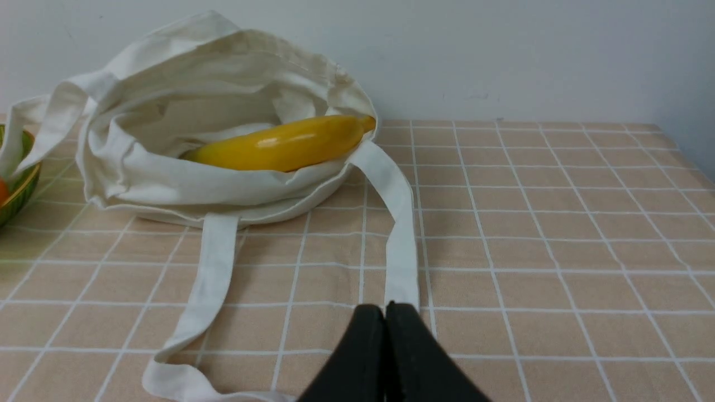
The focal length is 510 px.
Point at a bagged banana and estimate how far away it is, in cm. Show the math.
Position in the image: (279, 146)
Endpoints: (274, 127), (286, 172)
Size in the image = sqrt((286 - 274)**2 + (172 - 127)**2) = 47 px
Physical size ~ 3.9 cm
Depth = focal length * physical size / size in the image = 510 * 3.9 / 47 = 42.3 cm
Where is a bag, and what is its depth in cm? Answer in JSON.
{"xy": [168, 185], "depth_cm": 38.5}
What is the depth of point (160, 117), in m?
0.447
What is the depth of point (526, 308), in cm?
35.6
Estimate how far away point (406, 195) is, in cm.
40.3
